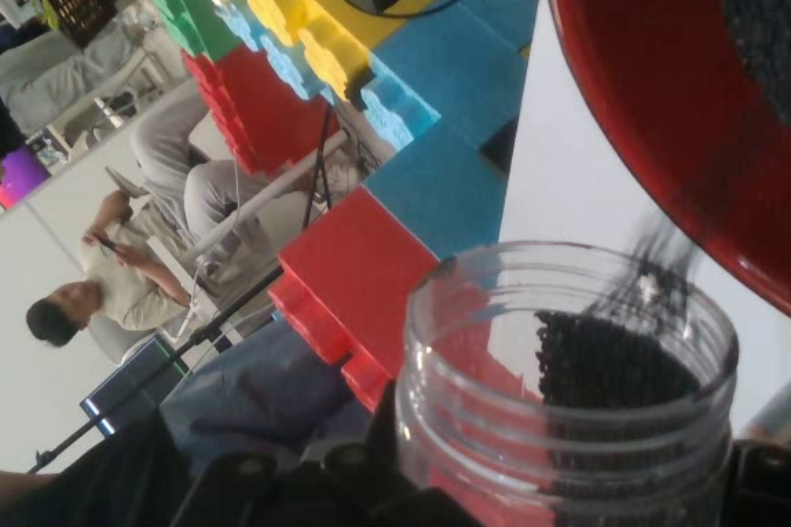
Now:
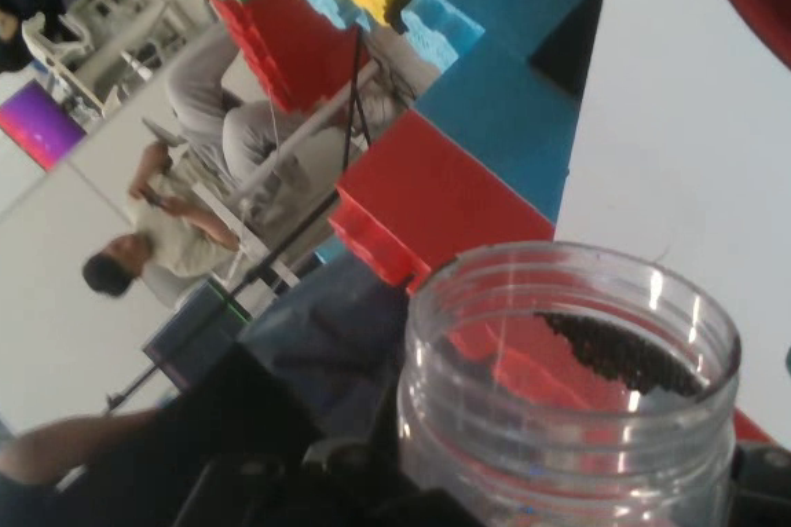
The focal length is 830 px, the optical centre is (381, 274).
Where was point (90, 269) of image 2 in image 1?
[34, 315]
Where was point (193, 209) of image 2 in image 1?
[147, 262]
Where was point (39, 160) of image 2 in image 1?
[0, 199]
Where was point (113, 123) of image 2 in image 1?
[78, 166]
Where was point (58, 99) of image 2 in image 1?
[27, 139]
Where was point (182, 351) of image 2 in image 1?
[119, 407]
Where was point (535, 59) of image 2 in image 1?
[486, 149]
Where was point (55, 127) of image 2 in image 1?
[21, 166]
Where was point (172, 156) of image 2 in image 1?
[133, 206]
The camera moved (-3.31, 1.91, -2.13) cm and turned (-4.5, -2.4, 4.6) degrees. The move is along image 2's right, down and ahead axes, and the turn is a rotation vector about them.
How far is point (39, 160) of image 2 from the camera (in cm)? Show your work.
In image 1: (0, 199)
Lens distortion: small
With the camera's turn undone = (0, 199) rotated by (4.5, 2.4, -4.6) degrees = (31, 164)
Parallax in x = 31 - 39 = -8 px, too small to triangulate
Estimated depth ≈ 415.6 cm
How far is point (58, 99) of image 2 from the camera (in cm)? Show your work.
In image 1: (27, 139)
Lens distortion: small
With the camera's turn undone = (27, 139) rotated by (4.5, 2.4, -4.6) degrees = (50, 102)
Parallax in x = 50 - 58 = -8 px, too small to triangulate
Estimated depth ≈ 432.5 cm
